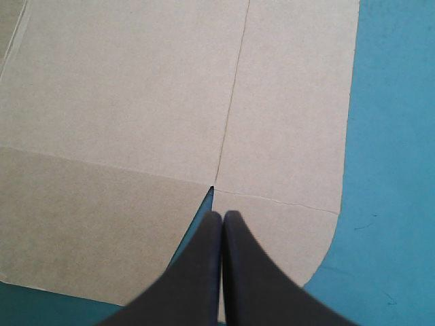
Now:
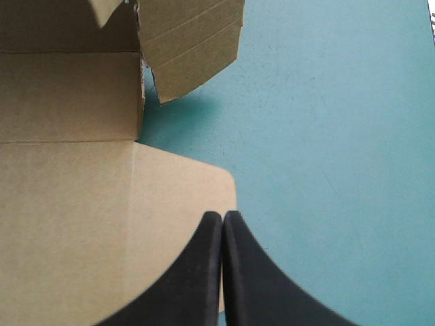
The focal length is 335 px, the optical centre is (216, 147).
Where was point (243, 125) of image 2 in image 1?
[362, 62]
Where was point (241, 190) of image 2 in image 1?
[351, 143]
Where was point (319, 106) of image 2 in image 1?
out of view
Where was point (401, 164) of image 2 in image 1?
out of view
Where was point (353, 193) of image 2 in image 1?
out of view
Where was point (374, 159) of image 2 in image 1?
out of view
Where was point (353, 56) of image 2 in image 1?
out of view
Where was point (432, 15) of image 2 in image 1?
out of view
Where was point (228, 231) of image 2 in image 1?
on the gripper
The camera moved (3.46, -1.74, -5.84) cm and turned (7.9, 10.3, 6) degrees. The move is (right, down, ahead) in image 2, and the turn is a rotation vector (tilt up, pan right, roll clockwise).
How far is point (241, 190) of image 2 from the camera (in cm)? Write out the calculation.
Same point in image 1: (351, 143)
Lens distortion: small
Without the rotation = (351, 143) rotated by (-7.9, -10.3, -6) degrees = (287, 178)
Shift in x = 287 - 241 = 46 px
Pixels from centre = 287 - 216 = 71 px
Depth = (focal length * move right - pixels from centre * move ahead) / shift = (335 * 3.46 - 71 * (-5.84)) / 46 = (1159.1 - (-414.64)) / 46 = 1573.74 / 46 = 34.2 cm
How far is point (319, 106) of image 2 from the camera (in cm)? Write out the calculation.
Same point in image 1: out of view, so can't triangulate
Depth ~ 40.8 cm
